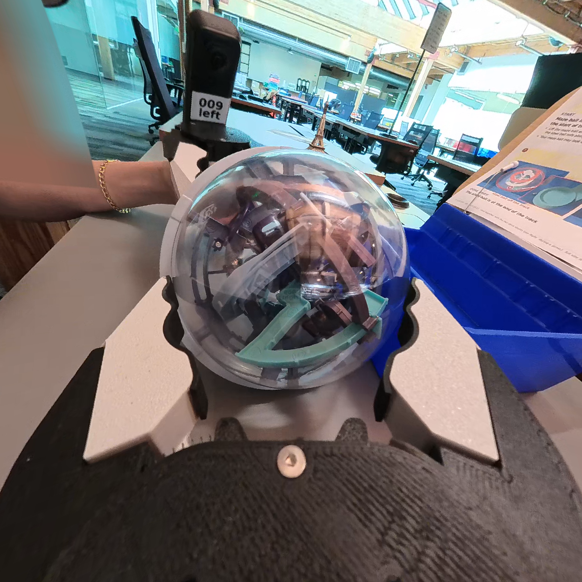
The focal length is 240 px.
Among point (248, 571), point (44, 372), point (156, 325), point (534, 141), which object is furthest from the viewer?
point (534, 141)

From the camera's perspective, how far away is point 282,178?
128 millimetres

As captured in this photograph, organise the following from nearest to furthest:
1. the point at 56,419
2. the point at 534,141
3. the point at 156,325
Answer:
the point at 56,419 → the point at 156,325 → the point at 534,141

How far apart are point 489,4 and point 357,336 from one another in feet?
24.541

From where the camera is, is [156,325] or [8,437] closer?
[156,325]

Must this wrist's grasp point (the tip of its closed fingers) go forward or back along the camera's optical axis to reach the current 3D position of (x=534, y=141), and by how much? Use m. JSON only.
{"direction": "forward", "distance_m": 0.198}

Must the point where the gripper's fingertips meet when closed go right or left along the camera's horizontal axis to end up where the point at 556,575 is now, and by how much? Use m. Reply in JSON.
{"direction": "right", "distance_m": 0.043}

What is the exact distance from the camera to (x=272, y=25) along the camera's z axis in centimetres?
490.3

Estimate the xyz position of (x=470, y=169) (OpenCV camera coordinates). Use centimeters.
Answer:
(129.9, -88.0, 176.6)

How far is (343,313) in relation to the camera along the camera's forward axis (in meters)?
0.124

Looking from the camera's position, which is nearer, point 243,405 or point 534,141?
point 243,405

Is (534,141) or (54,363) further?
(534,141)

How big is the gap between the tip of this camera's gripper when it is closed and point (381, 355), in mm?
126

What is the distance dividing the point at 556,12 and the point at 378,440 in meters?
7.757

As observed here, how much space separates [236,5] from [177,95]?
333.1 cm

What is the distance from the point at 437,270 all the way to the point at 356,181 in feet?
1.066

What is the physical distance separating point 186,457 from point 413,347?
7.1 cm

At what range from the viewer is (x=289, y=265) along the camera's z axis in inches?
4.63

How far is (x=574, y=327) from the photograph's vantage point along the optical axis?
9.36 inches

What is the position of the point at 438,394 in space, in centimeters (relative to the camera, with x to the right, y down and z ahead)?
(4.0, 2.8, 6.7)

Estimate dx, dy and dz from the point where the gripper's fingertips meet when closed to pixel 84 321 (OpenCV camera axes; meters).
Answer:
(-0.168, 0.039, 0.046)

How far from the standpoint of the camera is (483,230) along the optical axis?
329 mm

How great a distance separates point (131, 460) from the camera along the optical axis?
5.3 cm

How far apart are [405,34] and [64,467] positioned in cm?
756.2

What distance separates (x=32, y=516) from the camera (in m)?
0.045

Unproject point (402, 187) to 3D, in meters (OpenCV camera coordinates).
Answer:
(2.024, -1.882, 4.425)

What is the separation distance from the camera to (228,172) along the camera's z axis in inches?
5.22
